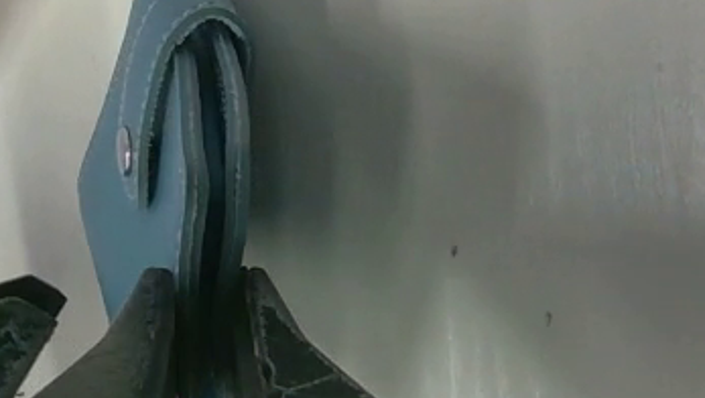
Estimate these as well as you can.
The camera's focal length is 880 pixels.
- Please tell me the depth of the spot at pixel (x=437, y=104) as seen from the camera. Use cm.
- about 15.9 centimetres
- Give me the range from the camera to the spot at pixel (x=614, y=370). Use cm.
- about 14.1 centimetres
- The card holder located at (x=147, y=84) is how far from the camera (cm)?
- about 15.4 centimetres
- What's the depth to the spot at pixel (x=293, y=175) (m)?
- about 0.187 metres
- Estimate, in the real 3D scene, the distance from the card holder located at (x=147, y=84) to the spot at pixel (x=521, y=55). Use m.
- about 0.064 metres
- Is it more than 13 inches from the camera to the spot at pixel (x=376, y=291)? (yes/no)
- no
